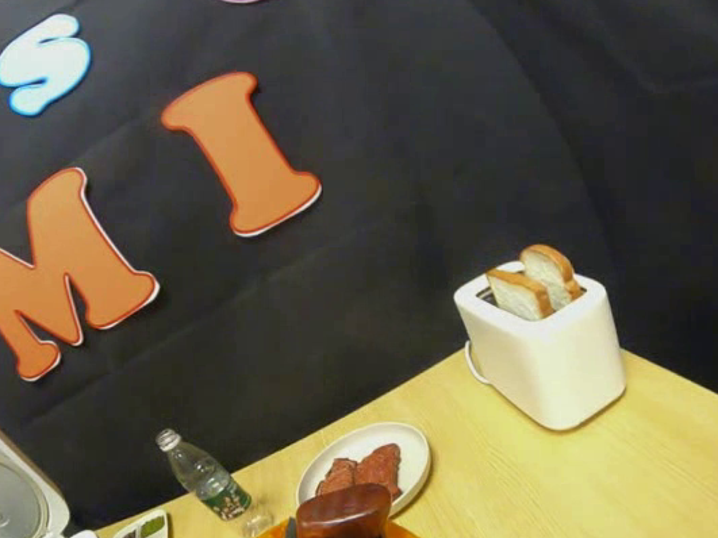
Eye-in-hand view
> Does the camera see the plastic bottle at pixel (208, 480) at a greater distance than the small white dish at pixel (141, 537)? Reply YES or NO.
NO
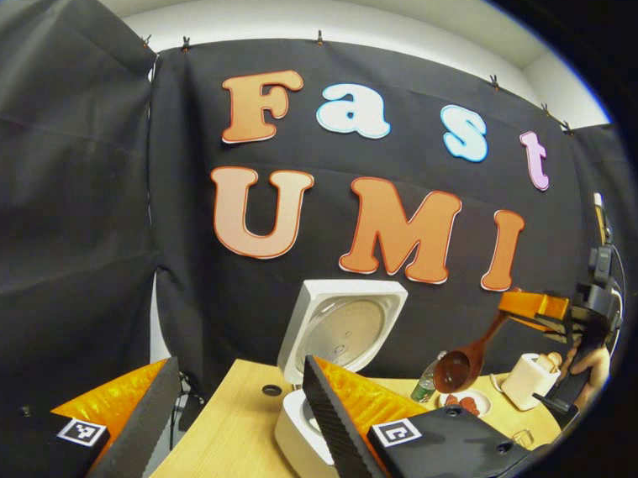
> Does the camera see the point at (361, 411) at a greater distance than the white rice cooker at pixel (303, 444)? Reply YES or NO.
NO
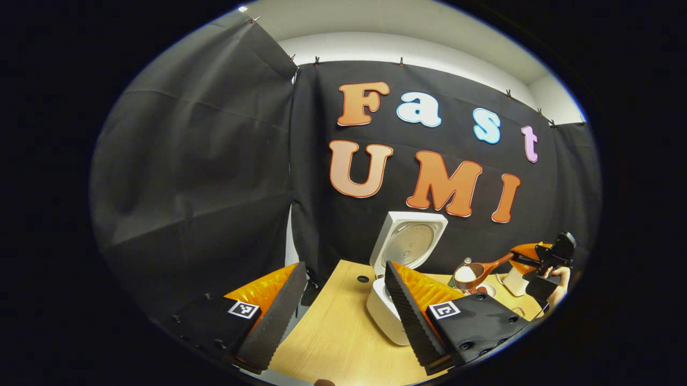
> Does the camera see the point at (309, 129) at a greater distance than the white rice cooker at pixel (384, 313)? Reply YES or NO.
YES
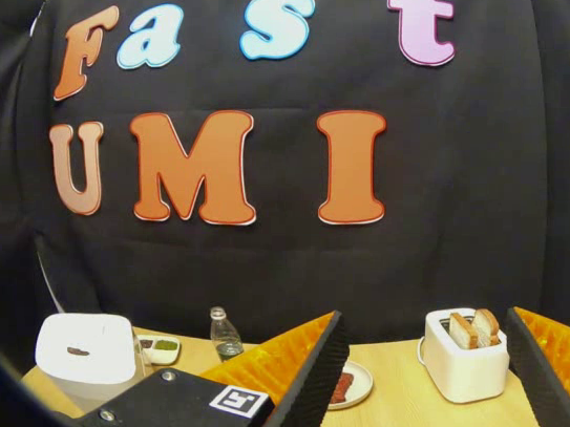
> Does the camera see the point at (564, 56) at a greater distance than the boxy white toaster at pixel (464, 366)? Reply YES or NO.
YES
